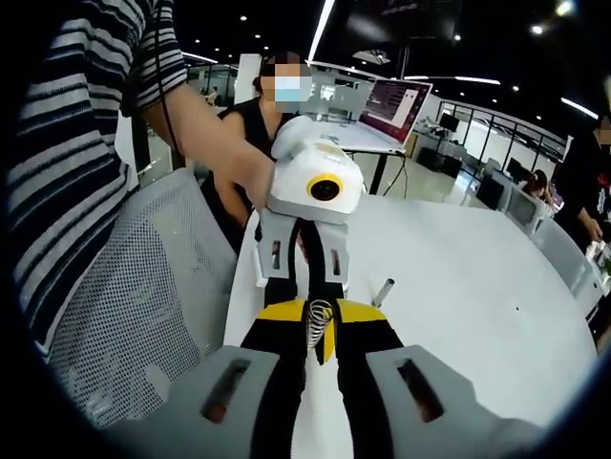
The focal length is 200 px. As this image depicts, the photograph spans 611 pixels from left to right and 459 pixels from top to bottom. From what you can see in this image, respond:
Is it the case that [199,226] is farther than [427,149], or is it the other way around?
[427,149]

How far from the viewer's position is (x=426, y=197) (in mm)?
2618

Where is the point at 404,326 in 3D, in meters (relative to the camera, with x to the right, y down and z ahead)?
(0.139, 0.164, 0.258)

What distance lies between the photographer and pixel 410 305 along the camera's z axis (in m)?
0.30

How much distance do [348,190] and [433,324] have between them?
0.28 metres

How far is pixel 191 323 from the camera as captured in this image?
0.19 meters

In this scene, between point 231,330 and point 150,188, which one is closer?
point 150,188

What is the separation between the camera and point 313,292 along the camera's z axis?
16.8cm

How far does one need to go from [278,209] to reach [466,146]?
5866 mm

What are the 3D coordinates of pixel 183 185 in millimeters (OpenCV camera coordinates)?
(-175, -47, 229)

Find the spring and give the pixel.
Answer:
(317, 326)

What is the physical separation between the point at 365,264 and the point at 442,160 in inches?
193.43

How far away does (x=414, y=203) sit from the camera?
70.4cm

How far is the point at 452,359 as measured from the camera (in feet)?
0.65

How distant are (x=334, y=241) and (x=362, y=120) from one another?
810 millimetres

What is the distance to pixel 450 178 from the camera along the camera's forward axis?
13.015 ft

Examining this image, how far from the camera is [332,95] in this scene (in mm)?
4553

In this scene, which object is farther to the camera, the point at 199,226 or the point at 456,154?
the point at 456,154
